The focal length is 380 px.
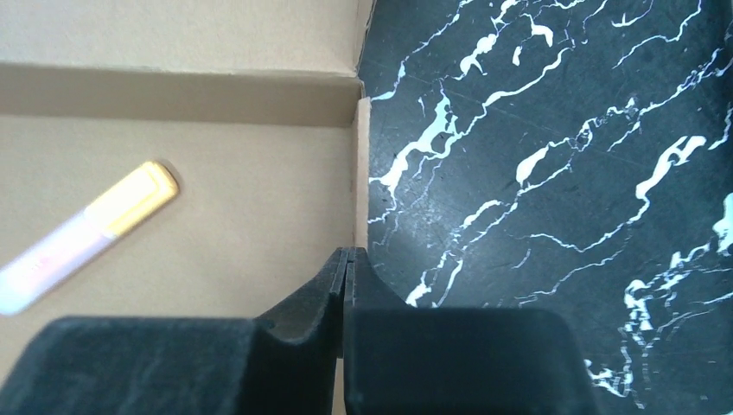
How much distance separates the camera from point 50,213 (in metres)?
0.21

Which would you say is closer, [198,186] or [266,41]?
[266,41]

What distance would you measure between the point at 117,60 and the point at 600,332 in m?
0.29

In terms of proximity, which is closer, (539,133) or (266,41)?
(266,41)

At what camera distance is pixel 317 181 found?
0.703ft

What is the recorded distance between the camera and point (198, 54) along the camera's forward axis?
157mm

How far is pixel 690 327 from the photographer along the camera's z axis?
22.4 cm

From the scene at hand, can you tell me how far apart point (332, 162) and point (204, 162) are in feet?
0.24

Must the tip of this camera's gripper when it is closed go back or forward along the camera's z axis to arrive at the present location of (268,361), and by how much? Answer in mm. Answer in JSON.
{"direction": "back", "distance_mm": 111}

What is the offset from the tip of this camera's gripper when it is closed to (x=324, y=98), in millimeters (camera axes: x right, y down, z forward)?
(-12, -70, 26)

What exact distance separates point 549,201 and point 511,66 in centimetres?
8.2

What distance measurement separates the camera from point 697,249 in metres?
0.22

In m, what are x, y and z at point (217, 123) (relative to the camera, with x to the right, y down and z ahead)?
(-0.085, -0.050, 0.212)

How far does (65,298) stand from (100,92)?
121mm

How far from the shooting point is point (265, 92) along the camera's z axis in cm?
17.0

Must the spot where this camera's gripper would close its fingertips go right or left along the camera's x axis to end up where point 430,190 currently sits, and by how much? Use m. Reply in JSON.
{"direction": "right", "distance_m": 0.044}

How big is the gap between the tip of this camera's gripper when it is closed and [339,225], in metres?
0.07

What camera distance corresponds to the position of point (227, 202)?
21.3 cm

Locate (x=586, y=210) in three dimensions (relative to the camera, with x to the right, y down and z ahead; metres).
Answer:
(0.130, -0.001, 0.221)

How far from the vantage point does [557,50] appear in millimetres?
218

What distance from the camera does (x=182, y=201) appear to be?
0.697ft

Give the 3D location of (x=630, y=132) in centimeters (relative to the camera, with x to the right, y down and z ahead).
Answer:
(15.6, -4.7, 22.0)

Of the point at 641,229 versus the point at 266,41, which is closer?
the point at 266,41

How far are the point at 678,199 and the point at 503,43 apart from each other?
0.460 ft

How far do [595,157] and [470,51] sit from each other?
0.10m
